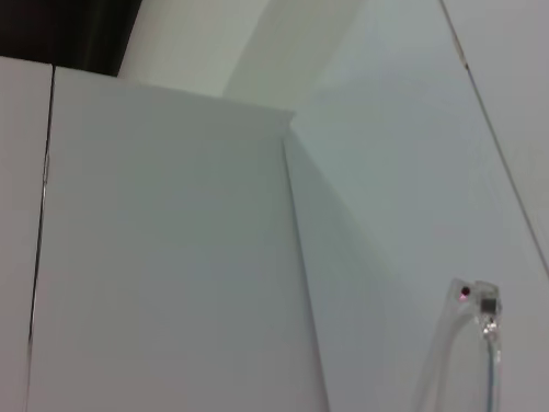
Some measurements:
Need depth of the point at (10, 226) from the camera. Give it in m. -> 0.773 m
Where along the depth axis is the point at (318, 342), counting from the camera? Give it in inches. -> 34.1 in
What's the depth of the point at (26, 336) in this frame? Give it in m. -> 0.721 m
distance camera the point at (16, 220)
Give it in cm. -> 78.0 cm
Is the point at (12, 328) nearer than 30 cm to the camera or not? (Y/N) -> N
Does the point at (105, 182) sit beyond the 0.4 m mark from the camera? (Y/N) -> Y
